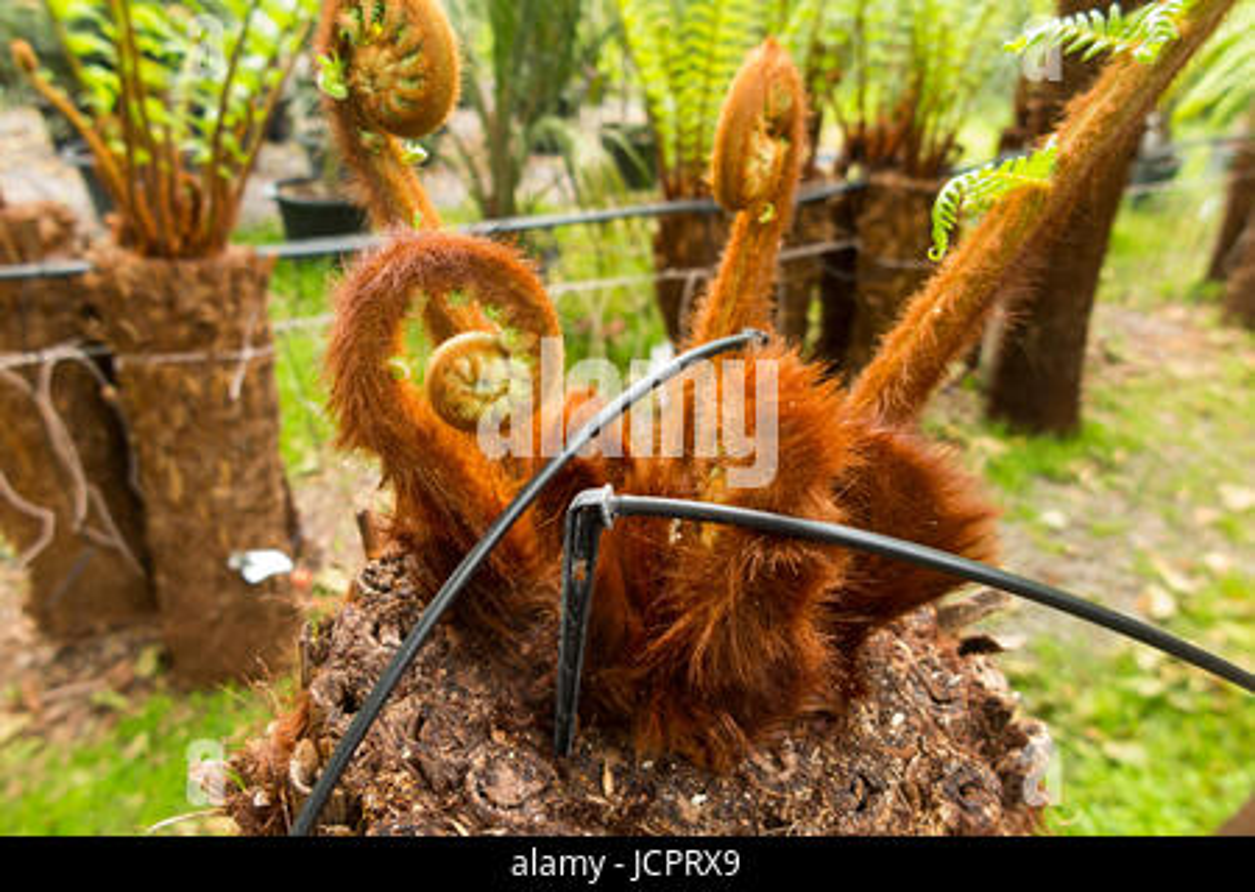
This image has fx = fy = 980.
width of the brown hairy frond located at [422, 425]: 6.7 centimeters
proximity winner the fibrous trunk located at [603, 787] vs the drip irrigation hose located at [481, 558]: the drip irrigation hose
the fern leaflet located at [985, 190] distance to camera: 32.1 centimeters
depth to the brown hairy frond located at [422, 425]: 32.8 centimeters
